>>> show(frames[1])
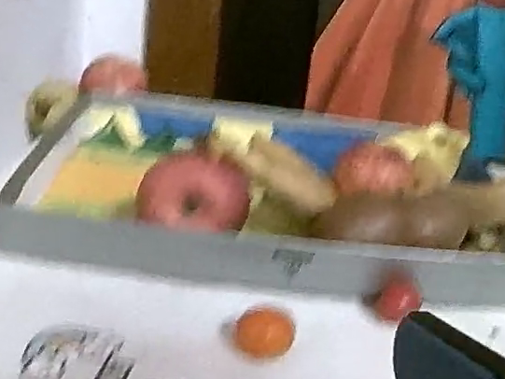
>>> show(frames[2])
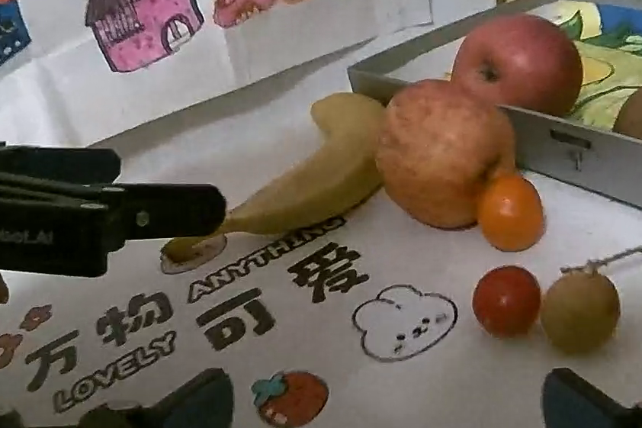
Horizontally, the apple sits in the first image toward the left.
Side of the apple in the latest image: right.
